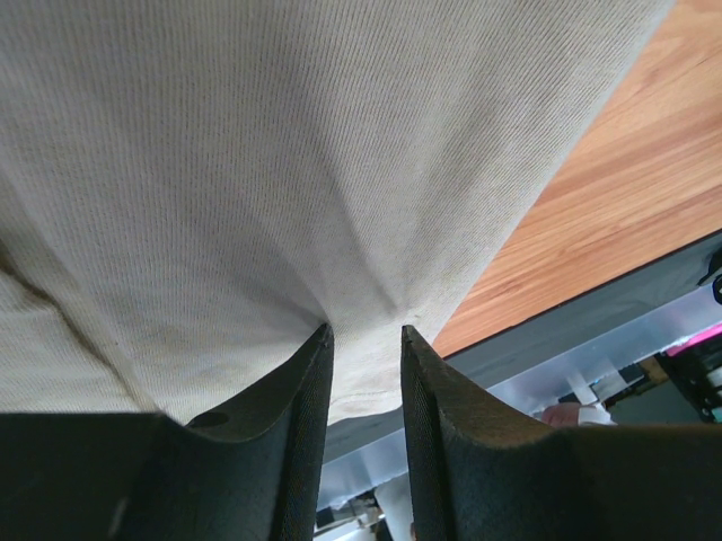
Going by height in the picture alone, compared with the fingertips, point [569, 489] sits lower.
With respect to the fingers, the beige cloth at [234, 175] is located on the left.
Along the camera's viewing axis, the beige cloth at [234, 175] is 3.2 inches out.
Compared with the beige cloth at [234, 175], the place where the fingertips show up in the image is lower.
